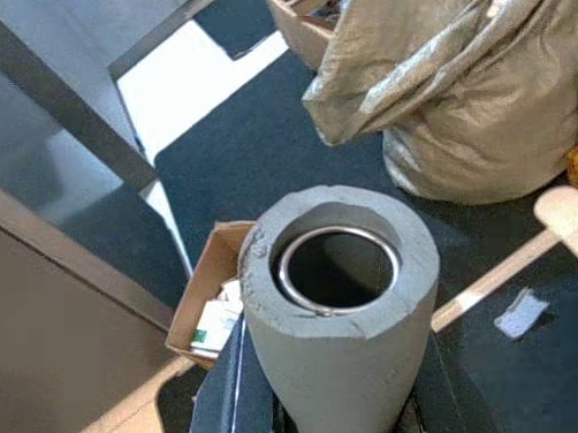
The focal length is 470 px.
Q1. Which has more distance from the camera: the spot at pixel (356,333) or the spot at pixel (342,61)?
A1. spot at pixel (342,61)

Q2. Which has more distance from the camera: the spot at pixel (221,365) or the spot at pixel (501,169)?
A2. spot at pixel (501,169)

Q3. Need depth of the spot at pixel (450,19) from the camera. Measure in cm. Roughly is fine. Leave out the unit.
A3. 80

